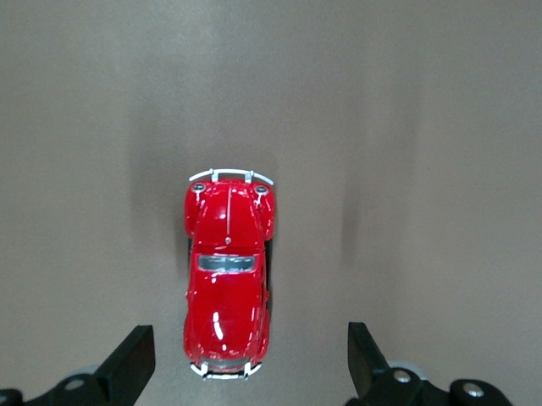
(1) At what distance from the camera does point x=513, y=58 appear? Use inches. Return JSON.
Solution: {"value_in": 7.2}
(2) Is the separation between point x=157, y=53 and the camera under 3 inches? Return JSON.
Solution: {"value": false}
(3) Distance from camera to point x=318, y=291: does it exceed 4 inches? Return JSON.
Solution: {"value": true}
